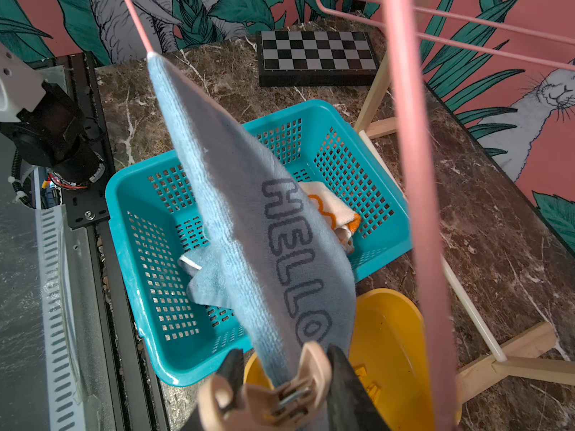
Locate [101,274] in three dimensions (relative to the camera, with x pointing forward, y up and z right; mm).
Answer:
(357, -84, -285)

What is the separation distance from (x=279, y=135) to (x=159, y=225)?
9.01 inches

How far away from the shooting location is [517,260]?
0.422 meters

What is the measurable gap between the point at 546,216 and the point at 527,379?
0.305 m

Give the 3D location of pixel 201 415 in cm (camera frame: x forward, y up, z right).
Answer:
(6.1, -4.8, -2.2)

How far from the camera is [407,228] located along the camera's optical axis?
0.304 m

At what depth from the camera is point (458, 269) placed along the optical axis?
0.402 meters

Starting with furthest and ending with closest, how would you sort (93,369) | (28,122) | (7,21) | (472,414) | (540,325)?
(7,21)
(540,325)
(472,414)
(93,369)
(28,122)

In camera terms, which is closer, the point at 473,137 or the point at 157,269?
the point at 157,269

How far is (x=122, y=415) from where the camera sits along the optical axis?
0.946 ft

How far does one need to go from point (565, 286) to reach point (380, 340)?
34.8 cm

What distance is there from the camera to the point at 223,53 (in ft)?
1.888

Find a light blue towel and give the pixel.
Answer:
(256, 209)

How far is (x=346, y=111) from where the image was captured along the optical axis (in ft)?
1.755

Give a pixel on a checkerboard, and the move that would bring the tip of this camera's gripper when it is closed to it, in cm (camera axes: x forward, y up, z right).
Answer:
[315,52], offset (46.7, 39.8, 6.4)

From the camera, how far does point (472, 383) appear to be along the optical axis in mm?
331

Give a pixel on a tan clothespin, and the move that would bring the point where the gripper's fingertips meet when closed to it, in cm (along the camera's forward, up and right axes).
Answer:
(266, 395), offset (-2.0, 0.0, -0.4)

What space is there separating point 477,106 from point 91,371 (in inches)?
32.26

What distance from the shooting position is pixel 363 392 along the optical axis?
69 mm

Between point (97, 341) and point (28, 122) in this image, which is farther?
point (97, 341)
